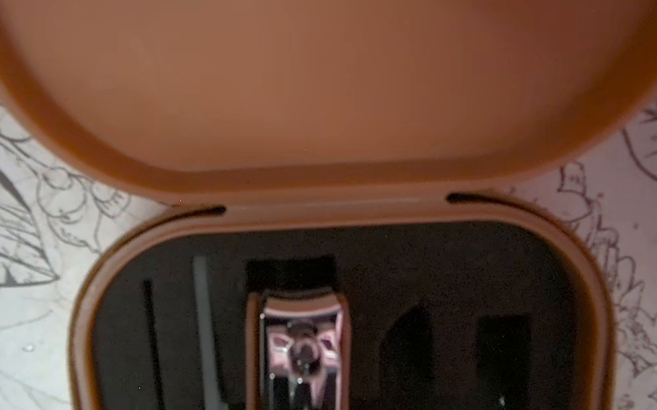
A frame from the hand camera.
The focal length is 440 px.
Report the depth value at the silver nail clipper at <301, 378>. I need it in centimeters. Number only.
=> 7.7
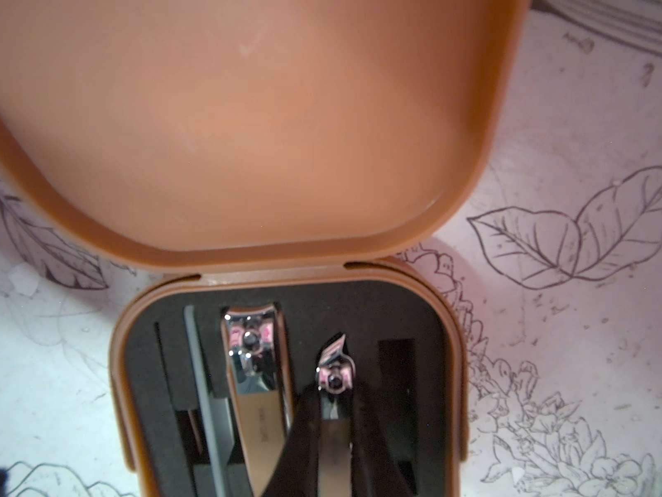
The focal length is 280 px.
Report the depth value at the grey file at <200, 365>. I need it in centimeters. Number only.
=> 8.7
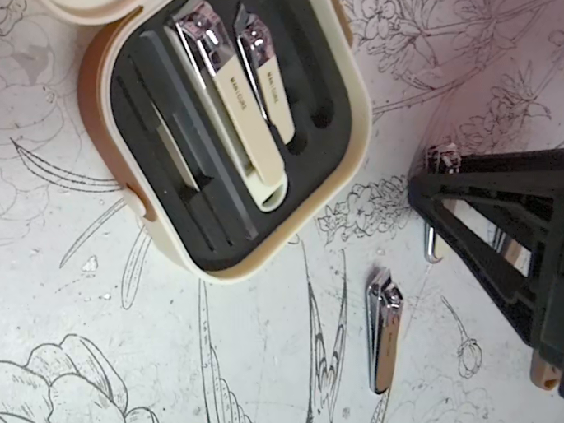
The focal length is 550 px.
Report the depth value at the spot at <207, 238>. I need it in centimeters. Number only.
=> 22.1
